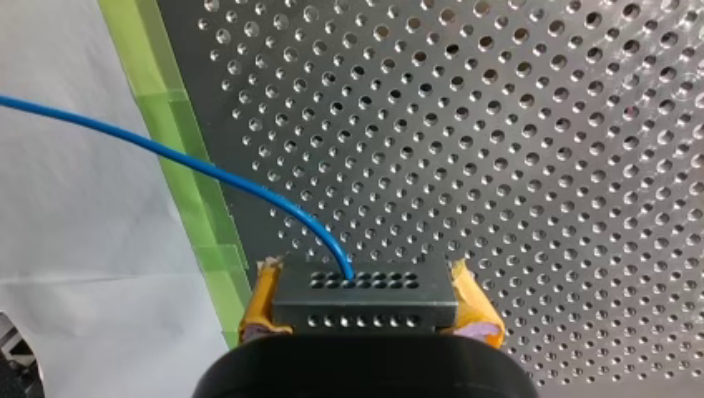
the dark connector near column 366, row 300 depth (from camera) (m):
0.110
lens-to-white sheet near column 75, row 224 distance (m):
0.439
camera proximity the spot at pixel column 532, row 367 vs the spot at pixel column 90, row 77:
spot at pixel column 90, row 77
